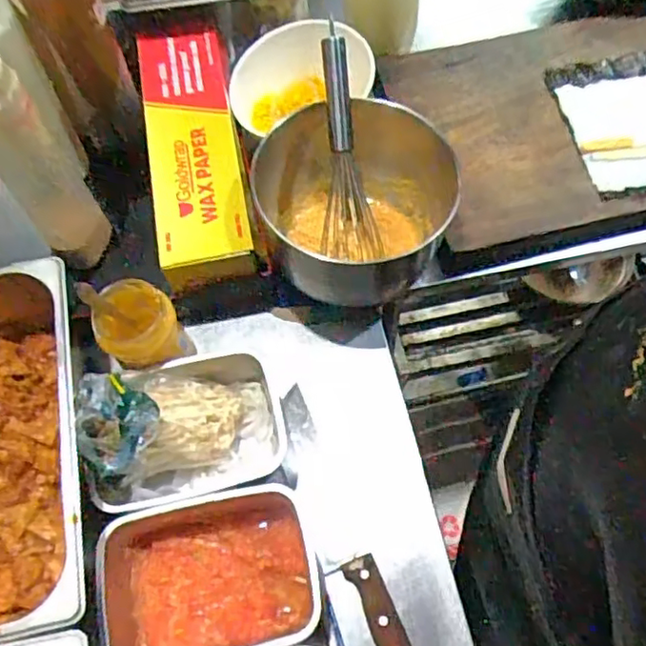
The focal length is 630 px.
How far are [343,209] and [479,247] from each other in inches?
6.25

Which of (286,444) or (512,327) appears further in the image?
(512,327)

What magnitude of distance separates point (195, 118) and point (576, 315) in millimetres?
956

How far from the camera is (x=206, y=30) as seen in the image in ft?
2.493

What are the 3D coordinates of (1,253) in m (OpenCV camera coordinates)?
(-0.322, -0.069, 0.626)

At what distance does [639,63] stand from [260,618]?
2.570 ft

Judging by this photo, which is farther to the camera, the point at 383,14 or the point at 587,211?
the point at 383,14

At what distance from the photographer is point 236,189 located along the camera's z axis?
667 mm

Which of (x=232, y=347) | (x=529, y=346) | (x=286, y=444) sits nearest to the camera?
(x=286, y=444)

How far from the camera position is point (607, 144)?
0.738 meters

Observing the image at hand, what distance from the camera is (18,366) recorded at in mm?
640

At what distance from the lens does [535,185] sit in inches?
29.19

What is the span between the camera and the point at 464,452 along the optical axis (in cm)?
137.7

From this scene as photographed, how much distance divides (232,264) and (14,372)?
247 millimetres

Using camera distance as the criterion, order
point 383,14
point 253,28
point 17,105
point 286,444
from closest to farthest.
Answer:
point 17,105 → point 286,444 → point 253,28 → point 383,14

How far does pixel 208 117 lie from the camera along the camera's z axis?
710mm

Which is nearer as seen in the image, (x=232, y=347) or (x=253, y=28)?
(x=232, y=347)

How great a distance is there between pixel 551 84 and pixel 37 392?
2.298ft

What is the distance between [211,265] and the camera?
2.086 ft

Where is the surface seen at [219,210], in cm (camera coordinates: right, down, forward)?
(-10.7, -11.7, 64.9)

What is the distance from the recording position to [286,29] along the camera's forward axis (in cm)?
74.0

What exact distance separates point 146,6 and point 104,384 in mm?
464

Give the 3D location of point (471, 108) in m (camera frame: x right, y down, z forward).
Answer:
(0.185, -0.269, 0.782)
